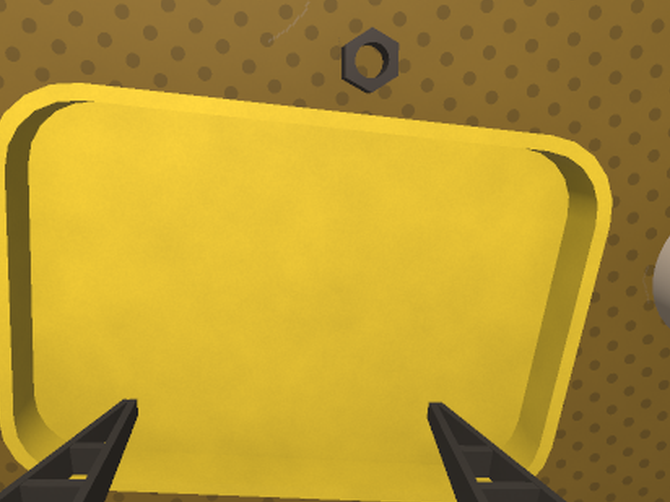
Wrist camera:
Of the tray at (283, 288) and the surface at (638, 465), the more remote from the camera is the surface at (638, 465).
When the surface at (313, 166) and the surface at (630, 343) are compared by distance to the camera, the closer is the surface at (313, 166).
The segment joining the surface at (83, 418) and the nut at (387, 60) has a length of 15.8 centimetres.
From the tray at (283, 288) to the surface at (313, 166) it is 4.2 centimetres.
